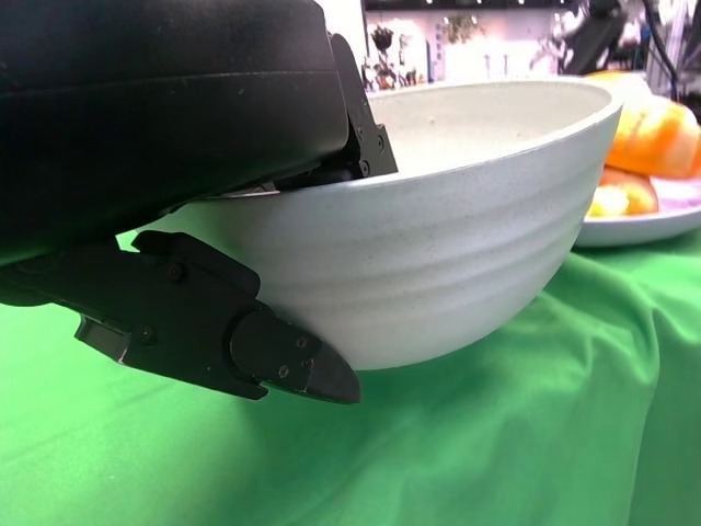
Compare the depth of the surface at (x=490, y=58) and the surface at (x=455, y=225); which is closer to the camera?
A. the surface at (x=455, y=225)
B. the surface at (x=490, y=58)
A
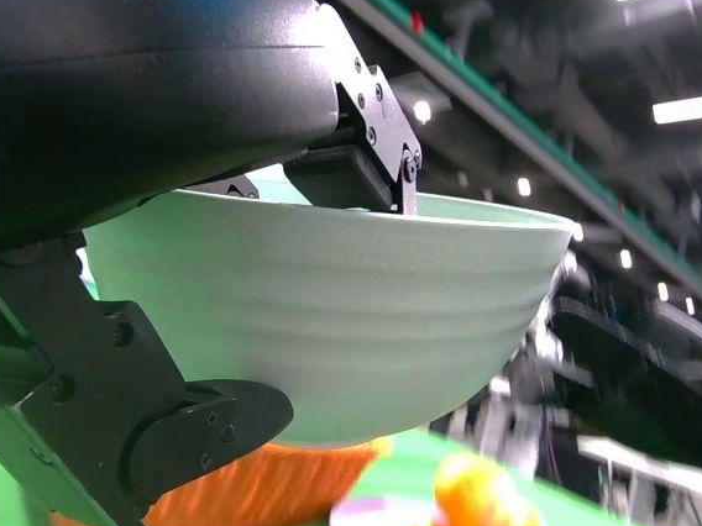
Compare the depth of the surface at (x=454, y=29) and the surface at (x=475, y=471); which is closer to the camera?
A. the surface at (x=454, y=29)
B. the surface at (x=475, y=471)
B
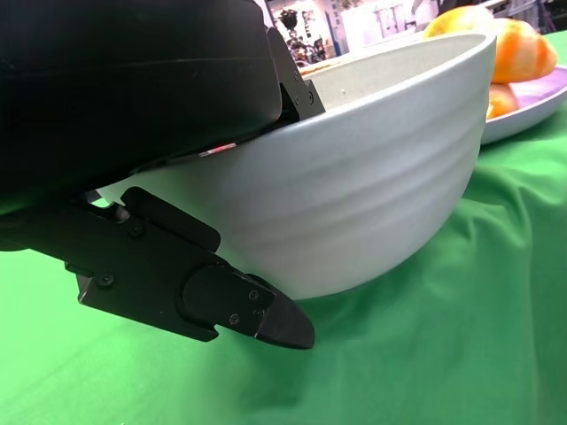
Compare the depth of the surface at (x=457, y=224) and the surface at (x=331, y=338); which is closer to the camera?
A. the surface at (x=457, y=224)
B. the surface at (x=331, y=338)
B
